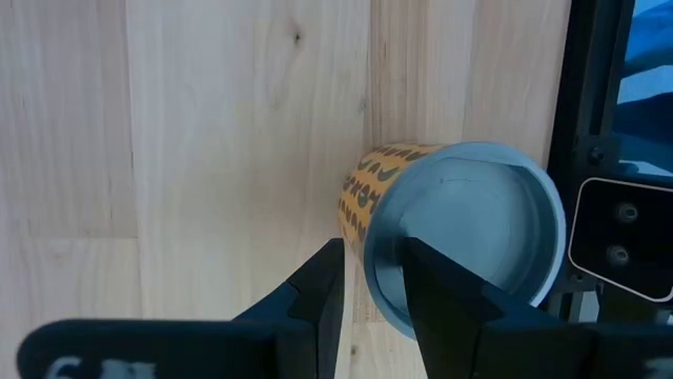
How far above or below the gripper's pointing line is the can in the wrist camera image? Answer in a sentence. For the arm to point straight at the can, its up/down shift in the gripper's own frame is 1.8 centimeters up.
In this wrist-cam shot, is the can on the left or the right side of the fingers? Answer in a sentence. The side of the gripper that the can is on is the right.
